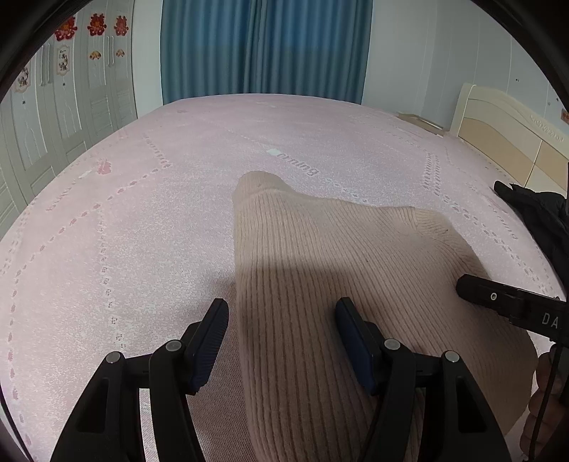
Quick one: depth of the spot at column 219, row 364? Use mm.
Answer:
126 mm
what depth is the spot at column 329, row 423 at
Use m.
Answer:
0.069 m
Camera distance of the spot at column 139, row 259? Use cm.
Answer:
18.4 cm
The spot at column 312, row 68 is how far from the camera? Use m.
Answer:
1.429 m
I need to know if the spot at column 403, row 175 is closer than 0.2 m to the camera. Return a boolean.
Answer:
False
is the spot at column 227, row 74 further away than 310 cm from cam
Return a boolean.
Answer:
False
